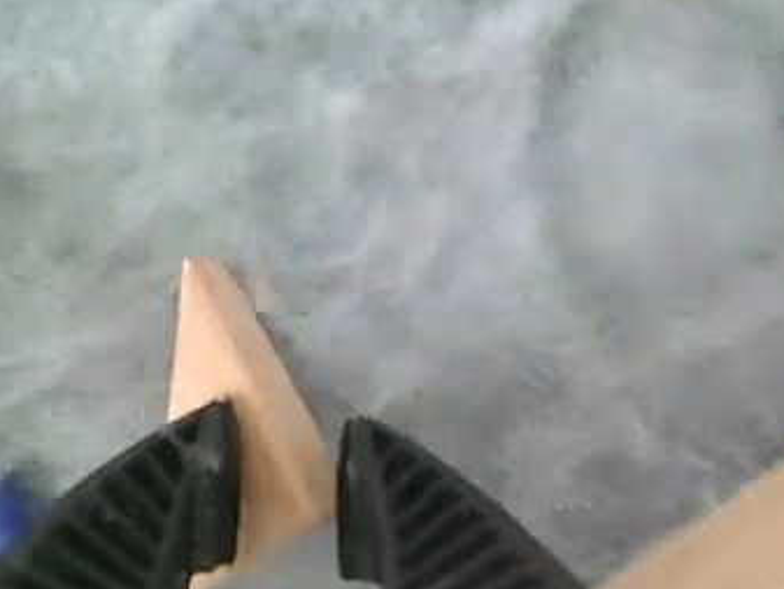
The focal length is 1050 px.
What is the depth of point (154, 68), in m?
0.124
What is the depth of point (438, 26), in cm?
12.3
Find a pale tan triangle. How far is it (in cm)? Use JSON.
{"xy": [224, 350], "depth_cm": 12.6}
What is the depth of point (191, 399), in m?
0.131
